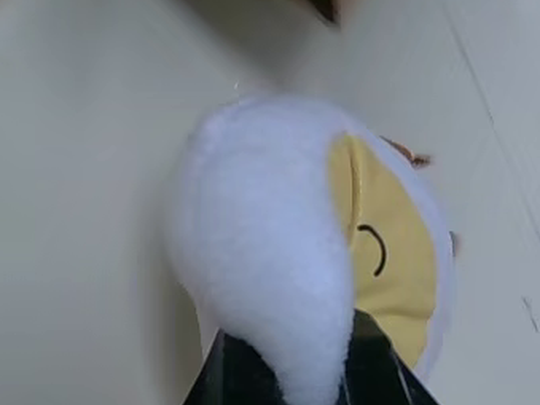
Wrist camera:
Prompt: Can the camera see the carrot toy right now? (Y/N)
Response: N

Prompt: If I'm looking through this camera, how far away is the white egg toy at (271, 239)?
Response: 7.8 cm

